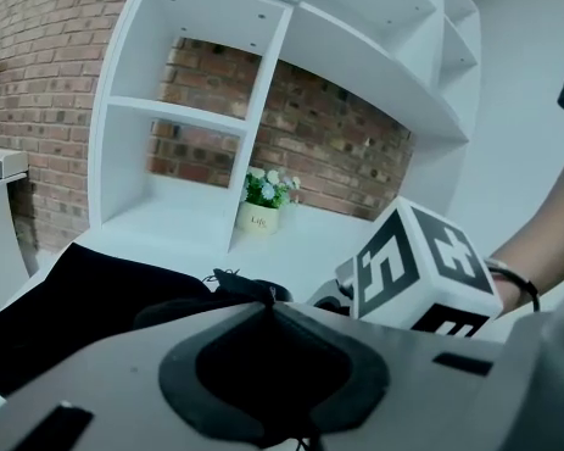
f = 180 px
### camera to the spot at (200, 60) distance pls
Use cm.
40.7 centimetres

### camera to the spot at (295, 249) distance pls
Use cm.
49.3 centimetres

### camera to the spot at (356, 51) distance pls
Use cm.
29.8 centimetres

